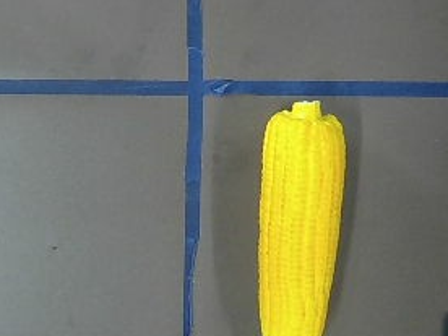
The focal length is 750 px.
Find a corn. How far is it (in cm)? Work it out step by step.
Position in the image: (302, 155)
Endpoints: (259, 246), (337, 250)
Size in pixels = √((337 - 259)² + (250 - 246)²) = 78 px
Actual size ≈ 4.8 cm
Distance from the camera = focal length · actual size / size in pixels = 750 · 4.8 / 78 = 46.2 cm
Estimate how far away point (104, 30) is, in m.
0.50
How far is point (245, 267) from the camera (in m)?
0.51
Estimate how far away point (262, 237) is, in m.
0.47
